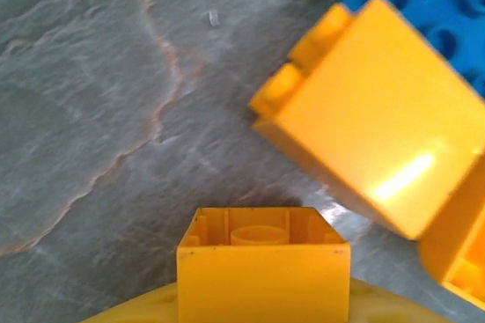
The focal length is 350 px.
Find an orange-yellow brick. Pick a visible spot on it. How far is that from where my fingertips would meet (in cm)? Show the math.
Where the fingertips would meet: at (265, 296), depth ~ 9.4 cm
Orange-yellow brick: at (366, 107), depth ~ 6.6 cm
Forward = object depth - fingertip depth = 6.6 - 9.4 = -2.8 cm
Right of the fingertips ~ 1.9 cm
Down from the fingertips ~ -4.6 cm
Straight-line distance = sqrt(forward**2 + right**2 + down**2) = sqrt((-2.8)**2 + 1.9**2 + (-4.6)**2) = 5.7 cm
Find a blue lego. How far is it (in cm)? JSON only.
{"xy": [454, 0], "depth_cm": 8.1}
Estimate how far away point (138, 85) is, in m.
0.089
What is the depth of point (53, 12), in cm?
8.4
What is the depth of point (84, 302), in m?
0.091
